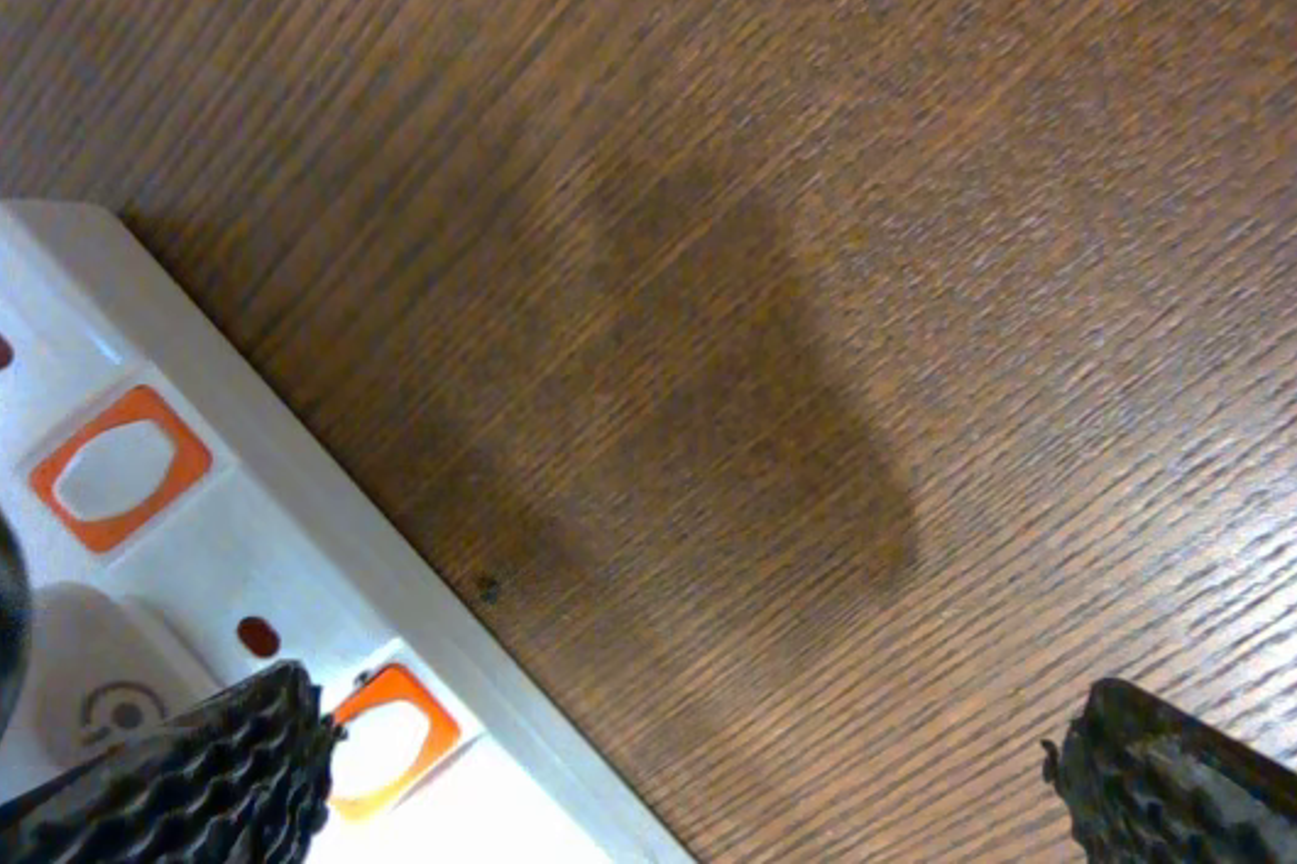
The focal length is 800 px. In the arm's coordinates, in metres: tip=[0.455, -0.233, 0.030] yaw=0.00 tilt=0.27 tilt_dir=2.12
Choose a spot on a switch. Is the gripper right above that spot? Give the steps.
Switch: at (111, 463)
Where the gripper would land: (738, 586)
Error right in the image ≈ -0.089 m
Error up in the image ≈ 0.024 m
Image right, in the arm's axes = (cos(yaw), sin(yaw)) = (cos(0.00), sin(0.00)) = (1.000, 0.000)
Image up, in the arm's axes = (-sin(yaw), cos(yaw)) = (0.000, 1.000)
Move = error right × image right + error up × image up = -0.089 × (1.000, 0.000) + 0.024 × (0.000, 1.000) = (-0.089, 0.024) m
Goal = tip + move = (0.455, -0.233) + (-0.089, 0.024) = (0.366, -0.209) m
Length of the move = √((-0.089)² + 0.024²) = 0.092 m
Lined up (within 0.02 m)? 0.092 ≥ 0.02, so no
